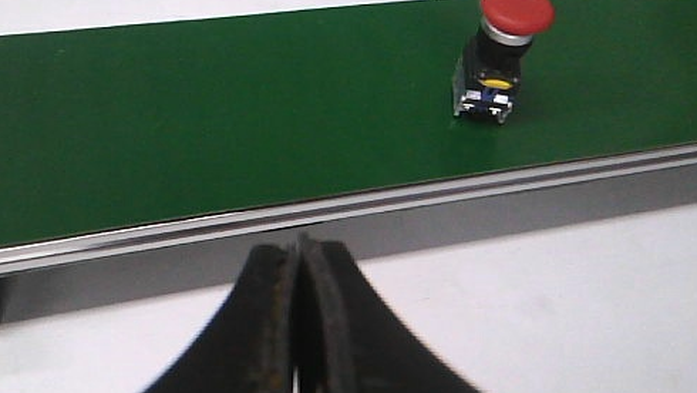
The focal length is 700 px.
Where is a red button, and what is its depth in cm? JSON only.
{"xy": [515, 10], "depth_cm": 36.1}
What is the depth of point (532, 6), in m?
0.364
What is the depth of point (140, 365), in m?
0.363
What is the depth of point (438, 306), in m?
0.402
